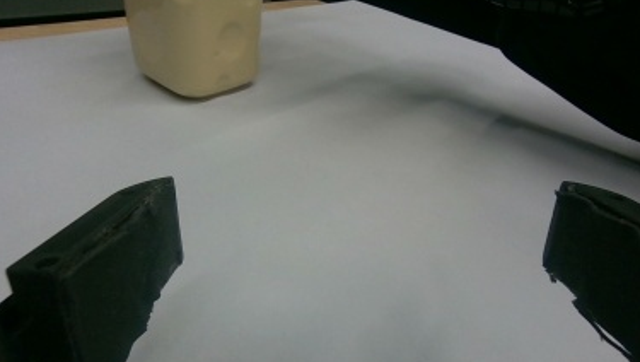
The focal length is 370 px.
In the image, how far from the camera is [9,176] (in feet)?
0.671

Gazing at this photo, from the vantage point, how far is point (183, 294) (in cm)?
16.3

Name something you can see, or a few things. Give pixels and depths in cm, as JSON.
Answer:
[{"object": "cup", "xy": [197, 33], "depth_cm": 26.1}]

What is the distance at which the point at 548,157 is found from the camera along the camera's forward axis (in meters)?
0.307

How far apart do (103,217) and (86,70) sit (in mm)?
309

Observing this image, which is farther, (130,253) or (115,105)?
(115,105)

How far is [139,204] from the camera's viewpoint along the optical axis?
0.247 feet

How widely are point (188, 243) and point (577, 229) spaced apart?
0.532 ft

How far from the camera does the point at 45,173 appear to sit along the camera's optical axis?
0.211m

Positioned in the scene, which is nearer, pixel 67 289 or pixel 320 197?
pixel 67 289

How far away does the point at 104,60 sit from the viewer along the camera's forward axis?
1.103ft

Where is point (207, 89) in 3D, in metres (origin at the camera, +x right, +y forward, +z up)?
(-0.089, 0.294, 0.072)

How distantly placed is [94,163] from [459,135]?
272mm

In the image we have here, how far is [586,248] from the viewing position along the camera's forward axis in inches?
3.04

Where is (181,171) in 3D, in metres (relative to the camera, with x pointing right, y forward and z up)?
(-0.084, 0.228, 0.006)

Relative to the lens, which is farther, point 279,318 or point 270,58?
point 270,58

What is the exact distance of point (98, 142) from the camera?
23.9 centimetres

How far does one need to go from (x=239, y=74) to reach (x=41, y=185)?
16.5 centimetres
